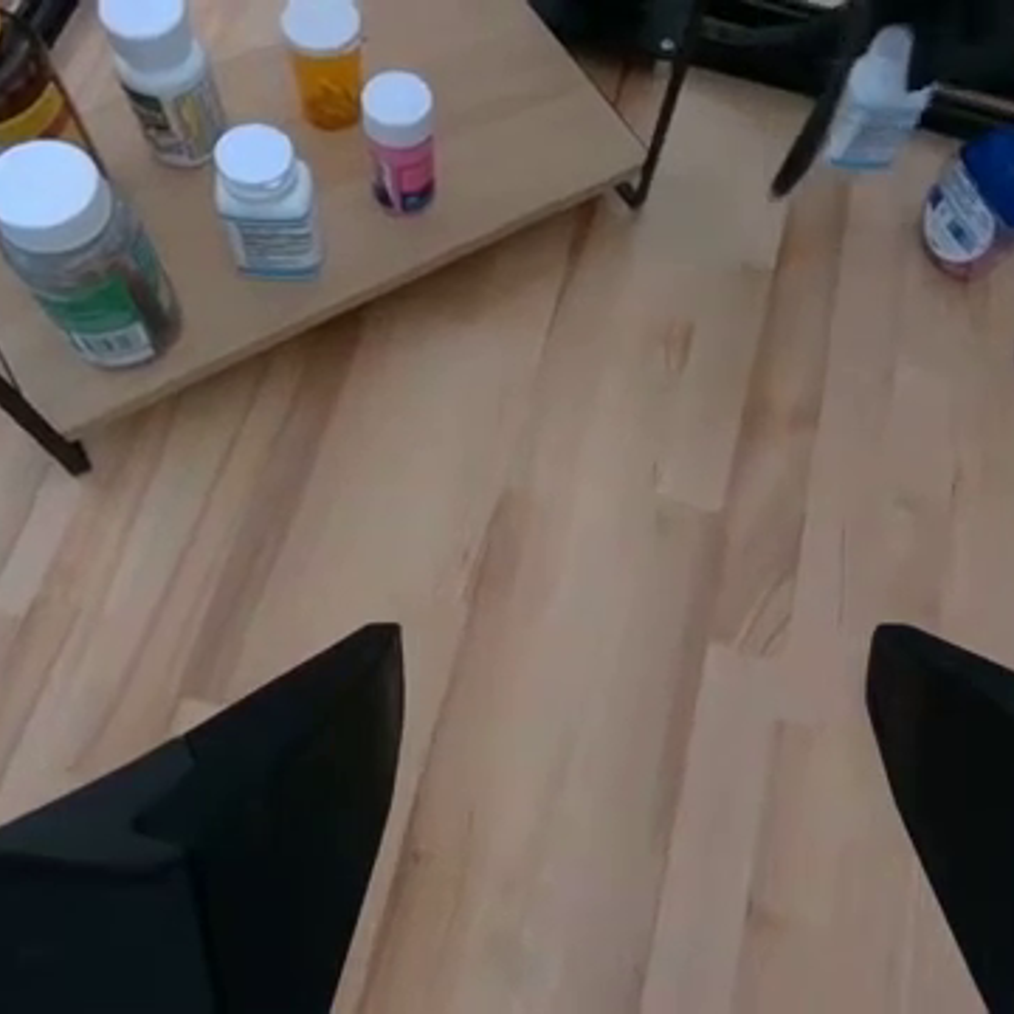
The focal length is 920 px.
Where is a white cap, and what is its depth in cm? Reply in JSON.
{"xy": [49, 201], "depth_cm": 40.2}
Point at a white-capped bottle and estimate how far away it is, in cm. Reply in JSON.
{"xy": [263, 173], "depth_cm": 45.9}
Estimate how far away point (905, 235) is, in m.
0.659
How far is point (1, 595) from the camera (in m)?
0.496
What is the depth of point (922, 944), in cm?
49.0
